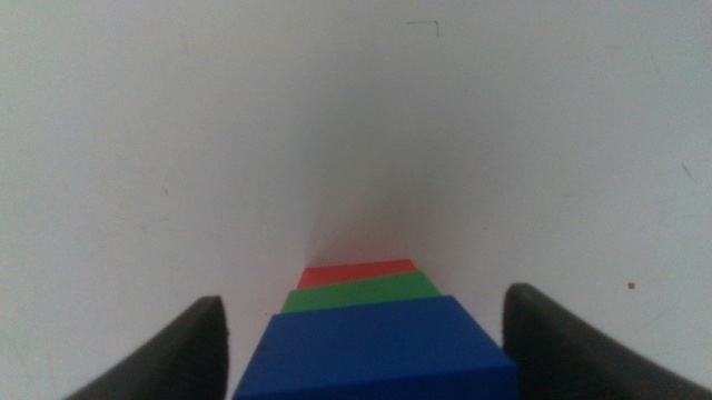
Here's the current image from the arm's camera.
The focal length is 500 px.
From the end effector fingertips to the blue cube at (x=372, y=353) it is 0.6 cm.
